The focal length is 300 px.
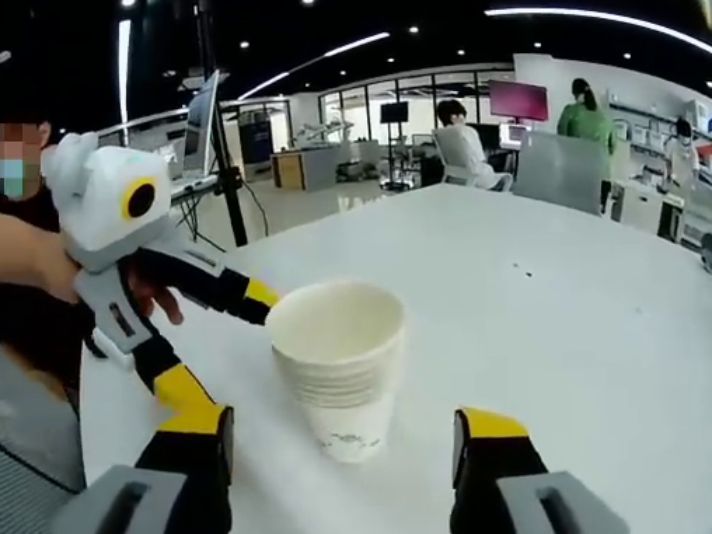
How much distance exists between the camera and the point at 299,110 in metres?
5.118

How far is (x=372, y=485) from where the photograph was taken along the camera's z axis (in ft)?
0.523

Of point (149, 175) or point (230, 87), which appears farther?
point (230, 87)

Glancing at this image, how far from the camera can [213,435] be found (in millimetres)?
76

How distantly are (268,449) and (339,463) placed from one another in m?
0.056

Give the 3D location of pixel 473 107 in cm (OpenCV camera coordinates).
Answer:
(212.8, -285.3, 445.1)

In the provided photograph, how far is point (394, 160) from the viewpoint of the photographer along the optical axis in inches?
190.73

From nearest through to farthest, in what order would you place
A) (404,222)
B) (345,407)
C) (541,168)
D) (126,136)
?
1. (345,407)
2. (404,222)
3. (541,168)
4. (126,136)

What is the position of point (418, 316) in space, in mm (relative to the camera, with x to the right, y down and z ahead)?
(73, 57, 339)

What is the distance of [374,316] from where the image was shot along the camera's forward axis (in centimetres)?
12.5

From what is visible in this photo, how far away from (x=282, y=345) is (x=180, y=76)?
541.0 cm

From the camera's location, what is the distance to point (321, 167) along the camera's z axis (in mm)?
4815

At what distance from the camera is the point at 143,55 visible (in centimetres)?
240.5

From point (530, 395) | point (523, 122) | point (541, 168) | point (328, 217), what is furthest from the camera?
point (523, 122)

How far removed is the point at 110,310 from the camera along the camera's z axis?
12.6 centimetres

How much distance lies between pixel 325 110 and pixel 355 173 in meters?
1.638

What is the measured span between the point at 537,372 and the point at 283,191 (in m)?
5.191

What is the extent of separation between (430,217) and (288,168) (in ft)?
15.304

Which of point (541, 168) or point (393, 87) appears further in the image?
point (393, 87)

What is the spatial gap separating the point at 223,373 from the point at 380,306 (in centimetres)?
22.0

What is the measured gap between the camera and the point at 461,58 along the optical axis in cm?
405.3

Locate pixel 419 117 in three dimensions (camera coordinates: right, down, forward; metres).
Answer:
(1.194, -2.741, 4.841)

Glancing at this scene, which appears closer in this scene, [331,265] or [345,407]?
[345,407]
